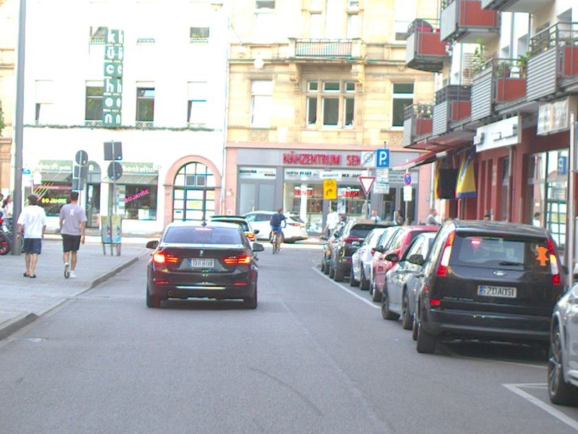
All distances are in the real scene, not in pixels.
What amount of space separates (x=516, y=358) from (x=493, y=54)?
35957 mm

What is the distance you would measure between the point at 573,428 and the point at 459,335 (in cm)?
812

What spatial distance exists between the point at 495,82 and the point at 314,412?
44.8 meters

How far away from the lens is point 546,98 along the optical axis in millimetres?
44516

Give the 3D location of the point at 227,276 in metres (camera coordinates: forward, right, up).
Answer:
(33.79, -0.95, -0.93)

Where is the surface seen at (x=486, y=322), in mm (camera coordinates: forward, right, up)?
(24553, 2246, -1196)

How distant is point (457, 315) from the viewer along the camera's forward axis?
24634mm

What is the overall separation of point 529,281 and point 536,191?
3234 centimetres

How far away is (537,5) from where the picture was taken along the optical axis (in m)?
52.6

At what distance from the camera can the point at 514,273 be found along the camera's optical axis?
2469 centimetres

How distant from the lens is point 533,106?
48.2m

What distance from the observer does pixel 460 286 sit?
24838 mm

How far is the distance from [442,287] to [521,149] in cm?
3474

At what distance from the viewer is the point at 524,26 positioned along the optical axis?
197 feet

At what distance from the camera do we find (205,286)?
111ft

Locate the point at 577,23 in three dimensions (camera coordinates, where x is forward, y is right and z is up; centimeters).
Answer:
(5079, 677, 450)

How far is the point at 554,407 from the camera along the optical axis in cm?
1880
